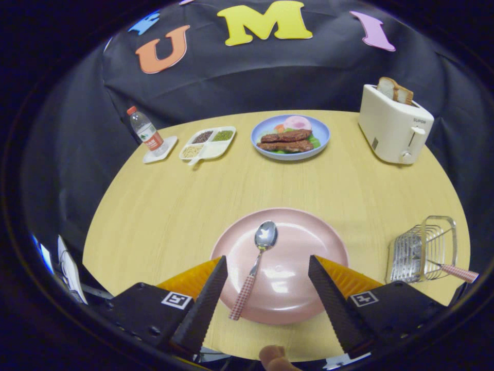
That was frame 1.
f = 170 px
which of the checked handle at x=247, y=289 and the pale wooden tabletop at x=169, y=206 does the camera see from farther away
the pale wooden tabletop

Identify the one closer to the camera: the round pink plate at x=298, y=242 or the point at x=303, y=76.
the round pink plate at x=298, y=242

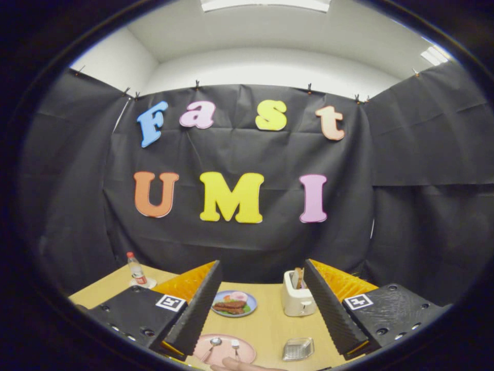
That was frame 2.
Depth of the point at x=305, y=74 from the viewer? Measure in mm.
1050 mm

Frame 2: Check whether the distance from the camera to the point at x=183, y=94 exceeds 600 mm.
yes

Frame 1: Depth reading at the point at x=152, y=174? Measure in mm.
458 mm

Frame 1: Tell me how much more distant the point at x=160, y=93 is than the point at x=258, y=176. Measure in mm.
232 mm

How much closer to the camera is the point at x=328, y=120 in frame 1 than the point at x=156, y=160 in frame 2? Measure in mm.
481 mm

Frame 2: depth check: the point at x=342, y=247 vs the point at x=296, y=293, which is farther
the point at x=342, y=247

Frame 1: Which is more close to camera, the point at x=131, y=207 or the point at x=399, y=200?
the point at x=399, y=200

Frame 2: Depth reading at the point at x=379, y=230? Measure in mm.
698 mm

